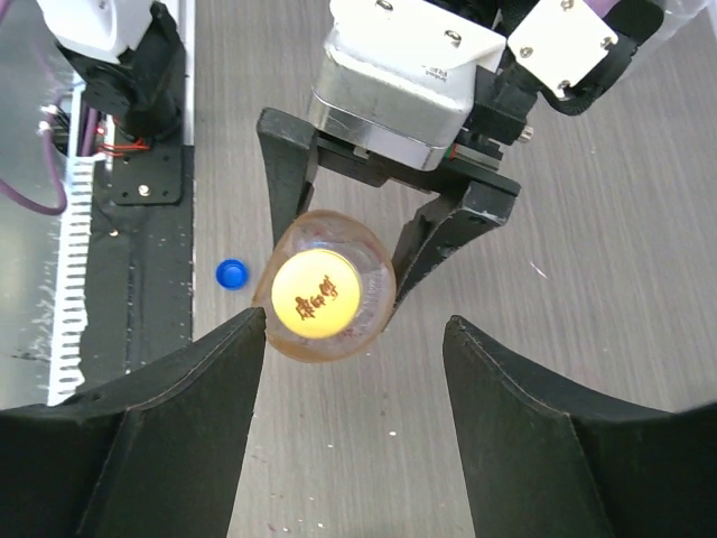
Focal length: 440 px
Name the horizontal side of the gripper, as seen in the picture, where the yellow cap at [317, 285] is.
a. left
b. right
a

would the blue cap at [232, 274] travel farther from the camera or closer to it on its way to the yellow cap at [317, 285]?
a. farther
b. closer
b

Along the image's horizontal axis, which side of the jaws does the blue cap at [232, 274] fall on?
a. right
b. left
b

